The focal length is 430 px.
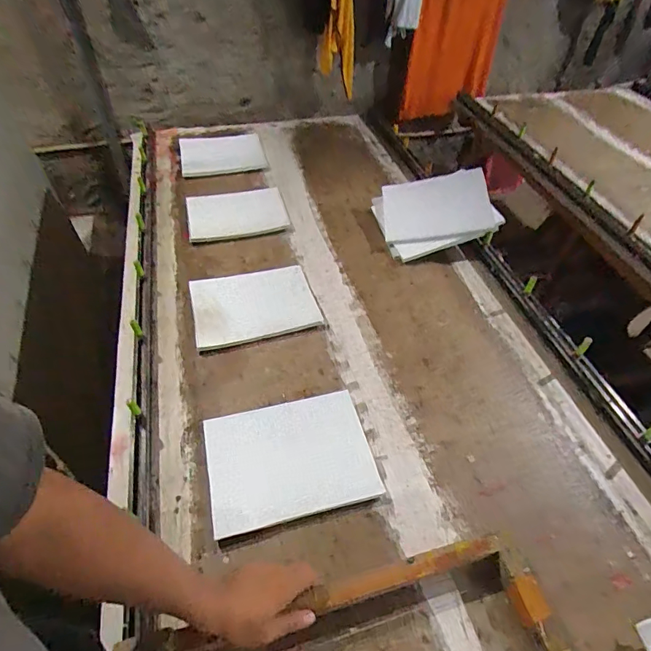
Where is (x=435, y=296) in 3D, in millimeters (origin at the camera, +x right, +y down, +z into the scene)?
(253, -65, 983)

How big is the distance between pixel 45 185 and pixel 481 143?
5.756 feet

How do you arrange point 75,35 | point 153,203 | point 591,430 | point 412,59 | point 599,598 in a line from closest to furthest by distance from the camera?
point 599,598 < point 591,430 < point 153,203 < point 75,35 < point 412,59

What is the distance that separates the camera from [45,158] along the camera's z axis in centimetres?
173.3

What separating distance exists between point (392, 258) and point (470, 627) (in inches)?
29.33

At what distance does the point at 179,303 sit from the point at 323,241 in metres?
0.38

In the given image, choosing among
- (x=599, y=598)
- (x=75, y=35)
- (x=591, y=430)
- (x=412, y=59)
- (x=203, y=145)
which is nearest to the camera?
(x=599, y=598)

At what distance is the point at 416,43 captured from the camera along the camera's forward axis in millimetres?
1760

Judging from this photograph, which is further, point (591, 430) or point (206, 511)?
point (591, 430)

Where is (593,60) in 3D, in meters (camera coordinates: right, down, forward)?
(1.332, -1.316, 2.131)

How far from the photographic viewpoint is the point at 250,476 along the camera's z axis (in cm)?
70.4

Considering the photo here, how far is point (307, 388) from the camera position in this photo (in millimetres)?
818

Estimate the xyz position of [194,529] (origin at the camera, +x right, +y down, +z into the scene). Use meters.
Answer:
(-0.201, 0.312, 0.657)

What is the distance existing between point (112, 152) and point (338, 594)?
75.27 inches

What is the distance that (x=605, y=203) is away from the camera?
117.4 centimetres

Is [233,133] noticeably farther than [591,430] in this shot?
Yes

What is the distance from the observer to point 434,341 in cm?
90.9

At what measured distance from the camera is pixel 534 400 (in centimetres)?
81.7

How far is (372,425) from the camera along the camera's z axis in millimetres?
778

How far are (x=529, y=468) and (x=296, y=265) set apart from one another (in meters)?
0.63

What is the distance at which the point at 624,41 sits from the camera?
207.3 cm

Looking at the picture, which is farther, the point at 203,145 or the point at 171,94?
the point at 171,94

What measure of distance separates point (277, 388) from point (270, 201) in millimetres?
616
